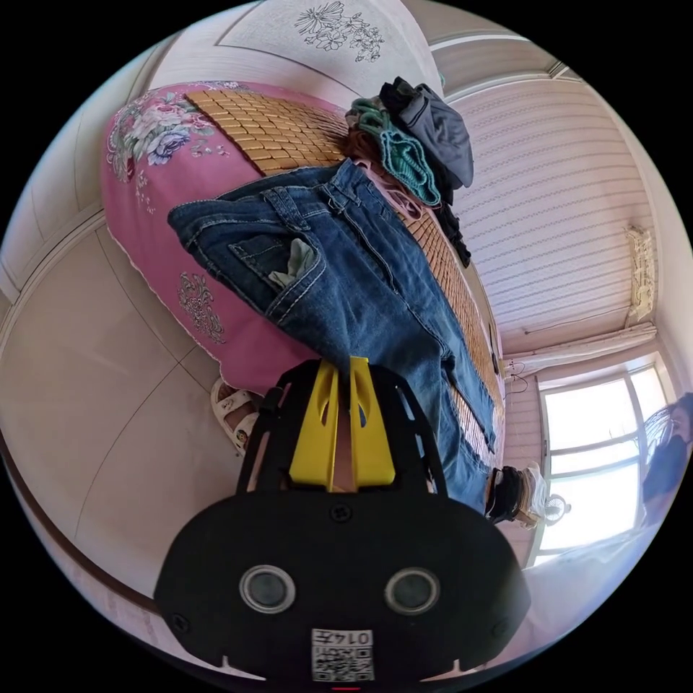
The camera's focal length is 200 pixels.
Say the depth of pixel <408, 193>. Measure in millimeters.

417

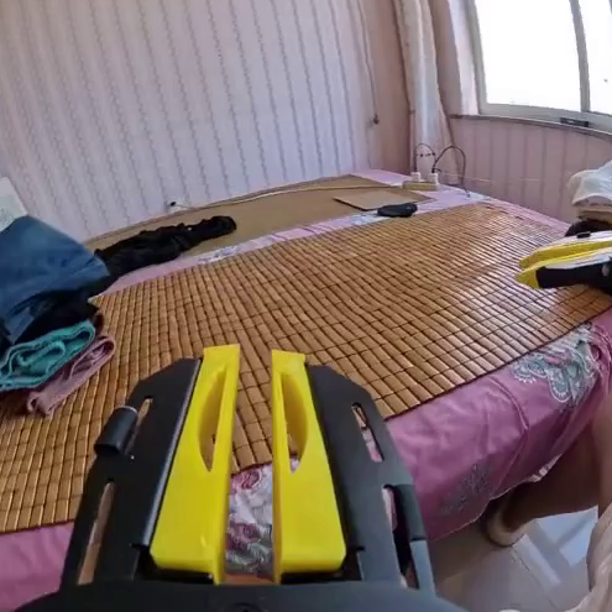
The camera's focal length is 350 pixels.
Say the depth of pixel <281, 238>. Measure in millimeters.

1303

